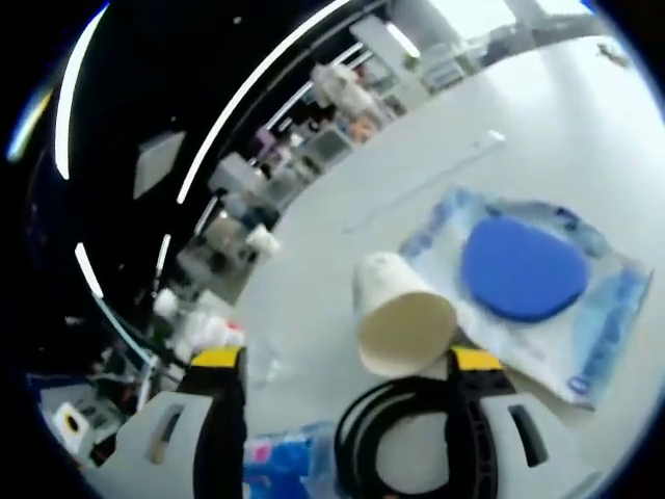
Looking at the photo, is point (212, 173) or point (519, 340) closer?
point (519, 340)

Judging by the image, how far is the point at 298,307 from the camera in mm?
332

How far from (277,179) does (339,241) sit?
2619mm

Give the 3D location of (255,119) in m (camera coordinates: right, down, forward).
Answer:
(-2.054, -3.149, 4.182)

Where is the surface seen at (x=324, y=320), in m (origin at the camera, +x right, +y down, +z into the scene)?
(-0.022, 0.083, 0.263)

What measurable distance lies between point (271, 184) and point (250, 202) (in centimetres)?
73.4

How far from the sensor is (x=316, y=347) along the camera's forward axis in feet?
0.788

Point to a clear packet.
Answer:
(613,322)

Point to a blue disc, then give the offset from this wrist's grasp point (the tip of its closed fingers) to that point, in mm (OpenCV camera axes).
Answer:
(525,270), offset (114, -44, -14)

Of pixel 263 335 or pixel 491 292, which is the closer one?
pixel 491 292

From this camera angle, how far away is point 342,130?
1.877m

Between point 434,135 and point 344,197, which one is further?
point 344,197

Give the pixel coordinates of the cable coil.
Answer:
(400, 437)

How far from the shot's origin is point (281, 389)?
0.229m

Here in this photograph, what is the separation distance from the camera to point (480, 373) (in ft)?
0.229

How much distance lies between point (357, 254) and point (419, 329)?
0.194m

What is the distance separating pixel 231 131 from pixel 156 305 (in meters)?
5.370

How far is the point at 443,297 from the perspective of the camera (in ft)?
0.382

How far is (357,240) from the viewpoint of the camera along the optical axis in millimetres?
334

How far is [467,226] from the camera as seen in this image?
0.181m
